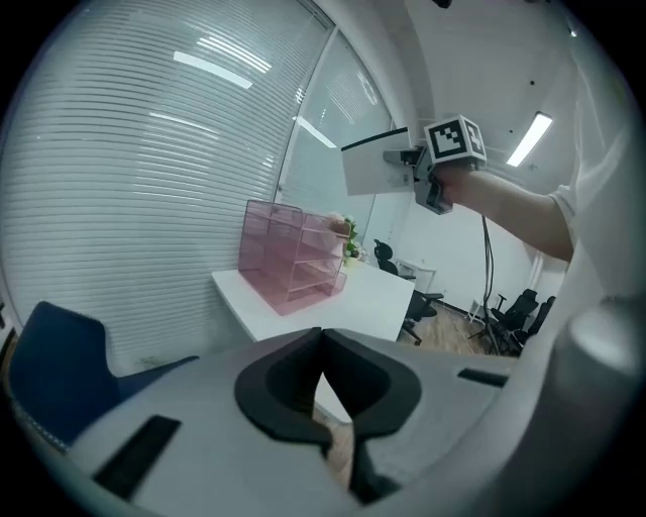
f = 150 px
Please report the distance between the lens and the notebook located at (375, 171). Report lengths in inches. That's 13.5 inches.
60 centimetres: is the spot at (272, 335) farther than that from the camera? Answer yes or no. No
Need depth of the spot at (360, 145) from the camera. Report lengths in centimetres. Roughly 34.3 centimetres from the viewpoint.
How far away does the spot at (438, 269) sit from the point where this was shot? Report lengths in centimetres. Roughly 265.9 centimetres from the viewpoint.
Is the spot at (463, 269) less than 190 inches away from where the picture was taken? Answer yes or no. Yes
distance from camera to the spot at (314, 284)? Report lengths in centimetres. Somewhere near 45.5 centimetres.
